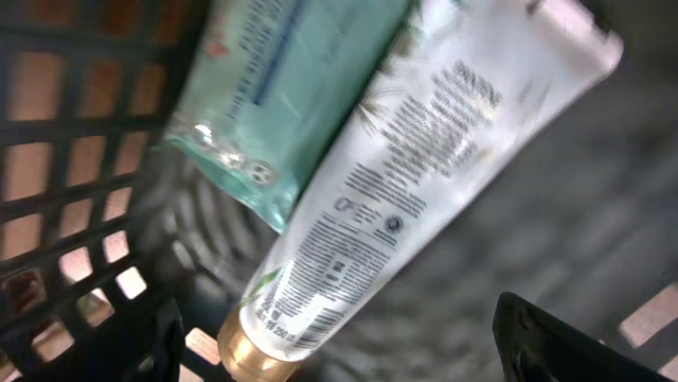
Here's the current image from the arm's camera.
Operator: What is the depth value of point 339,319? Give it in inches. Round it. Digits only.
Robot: 6
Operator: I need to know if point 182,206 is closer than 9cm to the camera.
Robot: no
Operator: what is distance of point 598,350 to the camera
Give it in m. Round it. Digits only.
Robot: 0.06
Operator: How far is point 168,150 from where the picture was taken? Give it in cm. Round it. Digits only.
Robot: 19
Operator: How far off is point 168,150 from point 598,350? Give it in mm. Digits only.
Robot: 201
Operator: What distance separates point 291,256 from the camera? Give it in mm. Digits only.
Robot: 149
